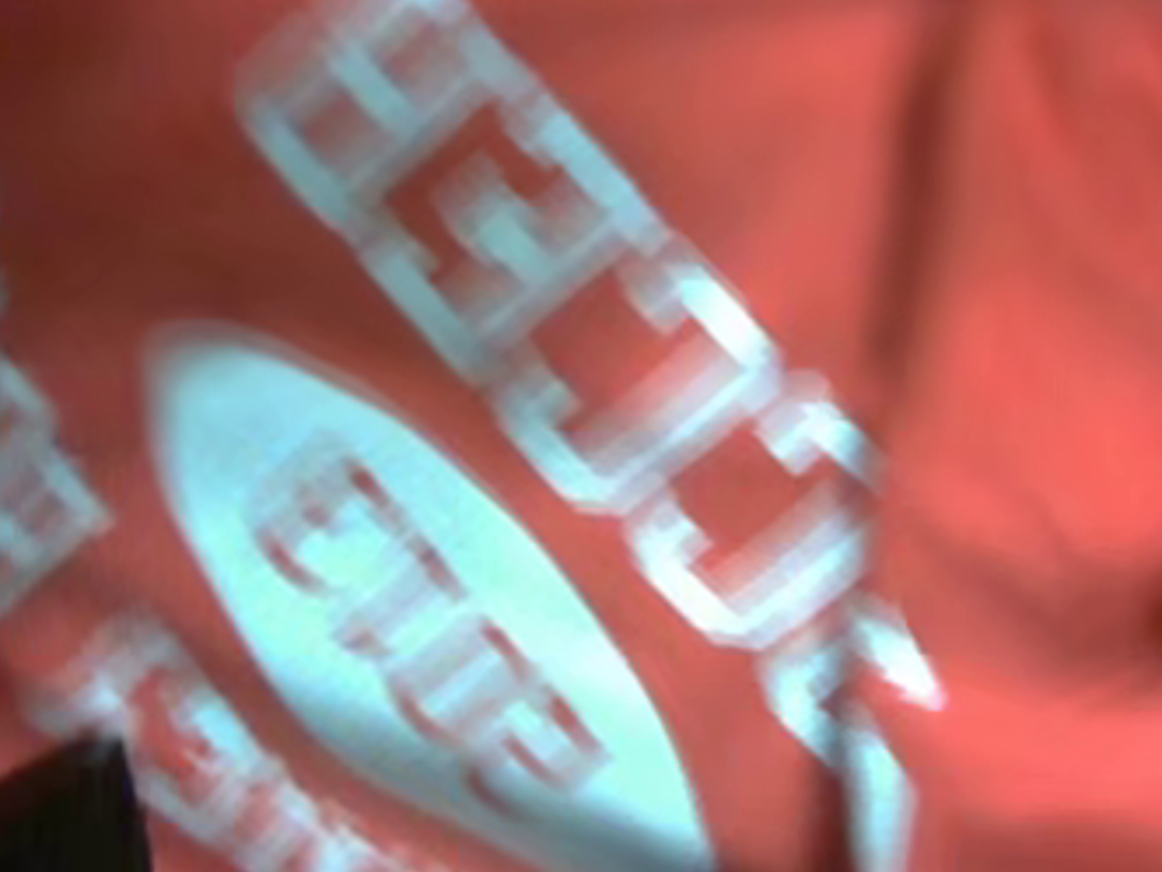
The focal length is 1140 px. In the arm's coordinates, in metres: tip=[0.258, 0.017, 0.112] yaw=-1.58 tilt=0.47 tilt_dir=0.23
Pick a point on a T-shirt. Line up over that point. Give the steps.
T-shirt: pixel (701, 316)
Going straight down, the gripper lands at: (753, 586)
Gap right in the picture ≈ -0.010 m
Gap up in the picture ≈ 0.052 m
Picture right, in the arm's axes = (cos(yaw), sin(yaw)) = (cos(-1.58), sin(-1.58)) = (-0.009, -1.000)
Picture up, in the arm's axes = (-sin(yaw), cos(yaw)) = (1.000, -0.009)
Move = gap right · picture right + gap up · picture up = -0.010 · (-0.009, -1.000) + 0.052 · (1.000, -0.009) = (0.052, 0.010) m
Target = tip + move = (0.258, 0.017) + (0.052, 0.010) = (0.310, 0.027) m
Length of the move = √(0.052² + 0.010²) = 0.053 m
Lined up to begin with (within 0.02 m)? 0.053 ≥ 0.02, so no
